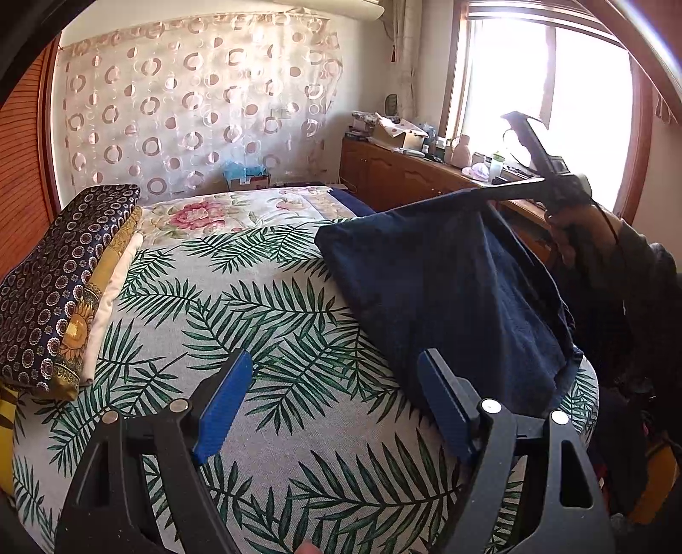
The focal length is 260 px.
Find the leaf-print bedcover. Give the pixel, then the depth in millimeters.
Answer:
[239, 298], 263 millimeters

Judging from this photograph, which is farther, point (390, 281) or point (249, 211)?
point (249, 211)

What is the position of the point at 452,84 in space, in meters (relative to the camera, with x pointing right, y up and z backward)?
(0.818, 1.411, -1.298)

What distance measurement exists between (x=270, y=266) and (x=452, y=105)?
1.881 metres

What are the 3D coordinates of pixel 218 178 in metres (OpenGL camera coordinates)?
(-0.881, 0.818, -1.733)

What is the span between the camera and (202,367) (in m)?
0.192

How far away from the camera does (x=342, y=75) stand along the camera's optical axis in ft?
5.286

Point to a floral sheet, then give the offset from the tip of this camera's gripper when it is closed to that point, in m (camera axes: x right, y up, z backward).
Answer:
[222,213], offset (-0.497, 0.358, -0.931)

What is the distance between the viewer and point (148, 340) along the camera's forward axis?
0.201m

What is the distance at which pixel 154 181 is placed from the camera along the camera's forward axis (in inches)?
58.33

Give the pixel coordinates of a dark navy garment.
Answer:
(443, 290)

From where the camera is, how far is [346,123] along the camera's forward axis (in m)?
1.895

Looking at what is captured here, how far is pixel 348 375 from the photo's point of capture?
208 mm

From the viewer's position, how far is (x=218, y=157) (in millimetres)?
1646

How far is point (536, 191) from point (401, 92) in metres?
1.985

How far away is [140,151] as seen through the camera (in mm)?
1297

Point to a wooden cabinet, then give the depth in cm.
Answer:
[405,179], 156.2 cm

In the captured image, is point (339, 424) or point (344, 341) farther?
point (344, 341)

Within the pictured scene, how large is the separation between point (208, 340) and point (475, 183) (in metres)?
1.382

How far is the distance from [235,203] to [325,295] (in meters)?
1.083

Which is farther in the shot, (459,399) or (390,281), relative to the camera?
(390,281)
